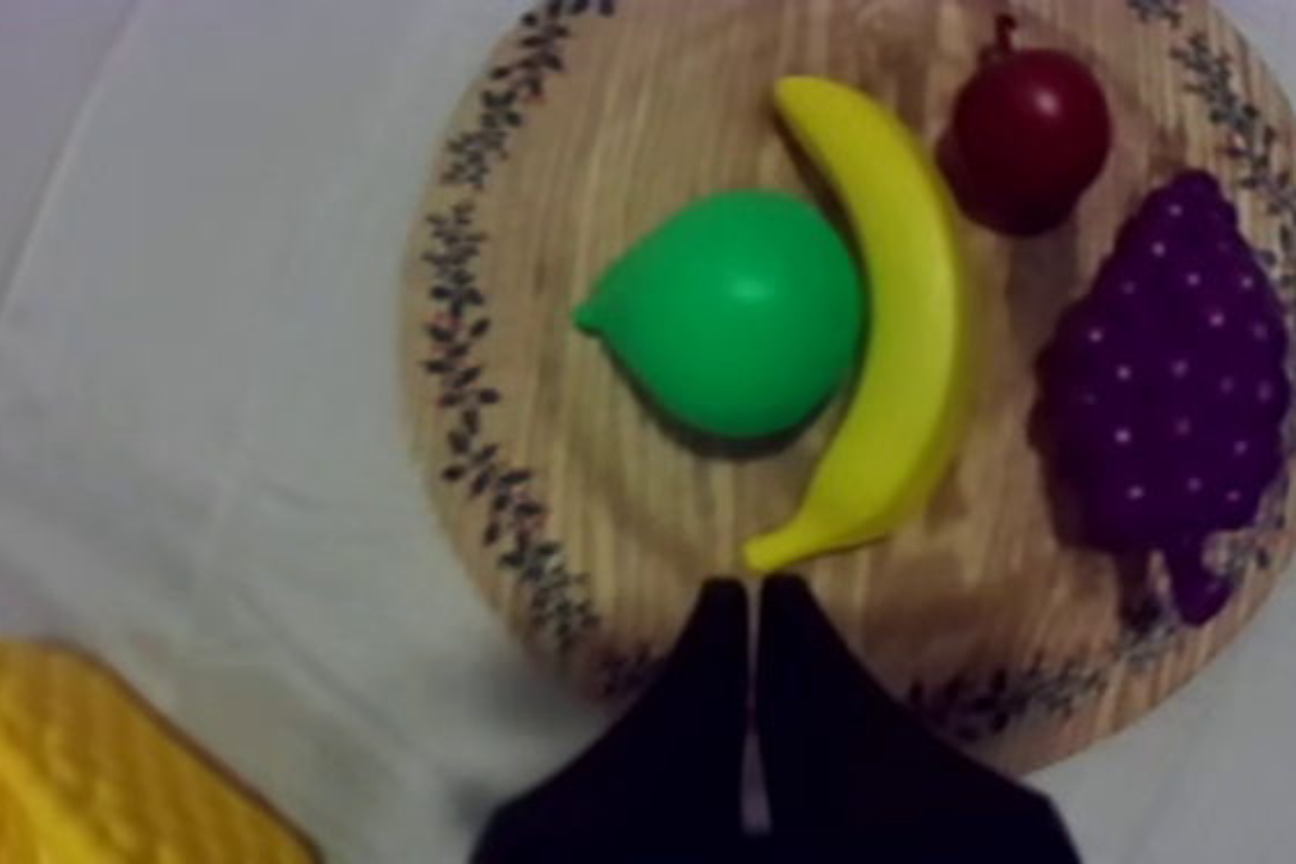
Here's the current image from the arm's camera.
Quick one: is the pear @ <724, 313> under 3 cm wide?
No.

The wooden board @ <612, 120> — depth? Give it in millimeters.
302 mm.

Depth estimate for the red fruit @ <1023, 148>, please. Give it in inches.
9.6 in.

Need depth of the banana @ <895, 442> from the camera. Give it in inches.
9.9 in.

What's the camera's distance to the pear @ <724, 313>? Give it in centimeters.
23.3 cm.

